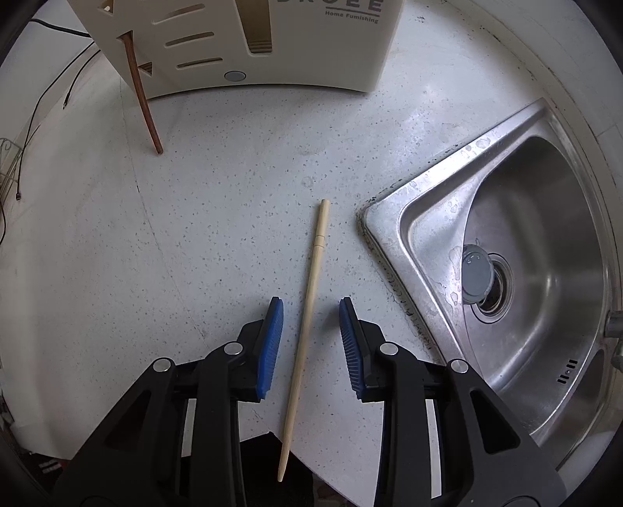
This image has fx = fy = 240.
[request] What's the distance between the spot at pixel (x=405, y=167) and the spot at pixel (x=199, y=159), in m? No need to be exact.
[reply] My estimate is 0.14 metres.
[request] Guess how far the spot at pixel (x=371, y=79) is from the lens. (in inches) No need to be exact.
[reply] It's 5 inches away.
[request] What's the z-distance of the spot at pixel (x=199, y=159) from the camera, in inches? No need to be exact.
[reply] About 6 inches.
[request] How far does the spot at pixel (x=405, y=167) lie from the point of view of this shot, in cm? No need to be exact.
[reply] Roughly 14 centimetres from the viewpoint.
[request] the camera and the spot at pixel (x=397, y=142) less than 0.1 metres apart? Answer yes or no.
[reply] No
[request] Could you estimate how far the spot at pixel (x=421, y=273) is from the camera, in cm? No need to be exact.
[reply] Roughly 13 centimetres.
